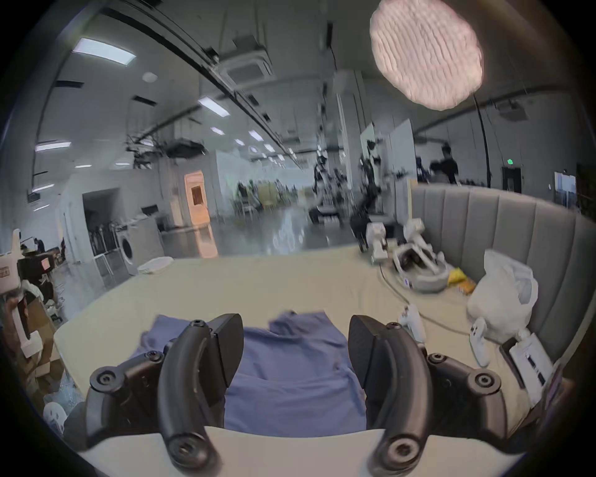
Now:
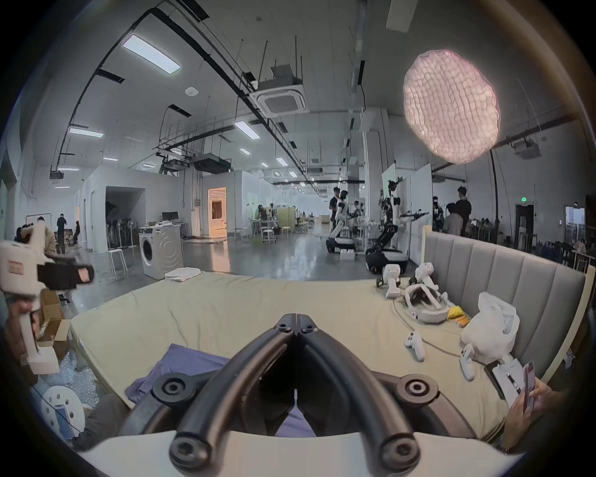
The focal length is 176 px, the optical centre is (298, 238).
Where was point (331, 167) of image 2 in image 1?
[309, 136]
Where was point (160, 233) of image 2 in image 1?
[136, 228]
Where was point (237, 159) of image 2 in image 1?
[210, 140]
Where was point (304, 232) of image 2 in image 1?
[288, 206]
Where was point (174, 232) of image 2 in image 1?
[150, 224]
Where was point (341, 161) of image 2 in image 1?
[318, 129]
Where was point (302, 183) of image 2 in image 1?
[280, 156]
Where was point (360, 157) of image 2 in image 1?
[336, 121]
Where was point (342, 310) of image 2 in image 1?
[320, 282]
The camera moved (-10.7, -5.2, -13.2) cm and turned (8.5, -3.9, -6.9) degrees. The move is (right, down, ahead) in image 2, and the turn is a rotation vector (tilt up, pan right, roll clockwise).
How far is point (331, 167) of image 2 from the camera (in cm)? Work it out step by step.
In image 1: (309, 136)
Lens distortion: too large to triangulate
Depth by eye ≈ 747.6 cm
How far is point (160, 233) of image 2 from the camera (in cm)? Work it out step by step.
In image 1: (136, 228)
Lens distortion: too large to triangulate
Depth by eye ≈ 217.5 cm
